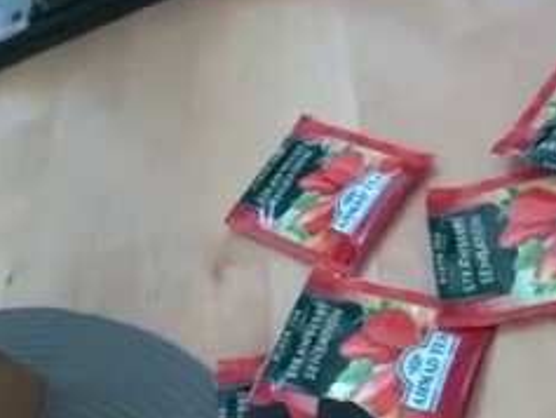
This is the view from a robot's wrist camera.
Q1. How much more depth does point <5, 17> have than point <437, 243> in cm? A rough figure will do. Answer in JSON.
A1. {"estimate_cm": 23}

Q2. How far does the camera sit from point <57, 273> in cm? A rough figure will do. Answer in JSON.
A2. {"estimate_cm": 39}

Q3. Quick check: how far is point <102, 191> from point <465, 184> in cm? A rough figure will do. Answer in JSON.
A3. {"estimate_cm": 20}

Q4. From where this photo was taken, how far away is point <402, 355> in cm? A rough figure will do. Answer in JSON.
A4. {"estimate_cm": 28}

Q5. Need depth of point <341, 336> from the camera. Use cm. A rough figure will do. Answer in JSON.
A5. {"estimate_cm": 29}

